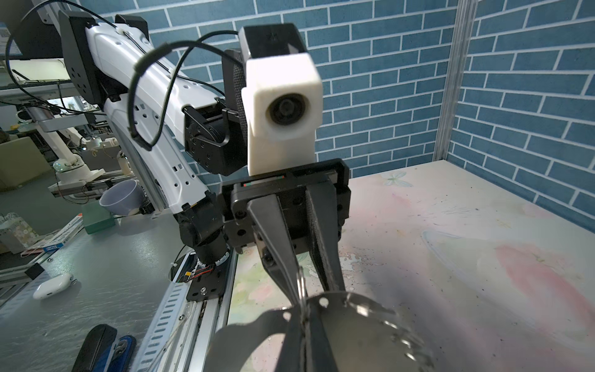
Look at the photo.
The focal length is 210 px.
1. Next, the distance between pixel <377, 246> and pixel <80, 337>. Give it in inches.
Somewhere around 23.0 in.
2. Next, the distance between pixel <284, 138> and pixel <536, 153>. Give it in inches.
Somewhere around 27.3 in.
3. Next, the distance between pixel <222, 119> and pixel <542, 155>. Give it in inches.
Somewhere around 27.3 in.
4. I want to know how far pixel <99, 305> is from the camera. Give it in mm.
Depth: 427 mm.
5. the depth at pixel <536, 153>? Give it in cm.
Maybe 49.5 cm.
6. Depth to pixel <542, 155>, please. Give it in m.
About 0.483 m from the camera.
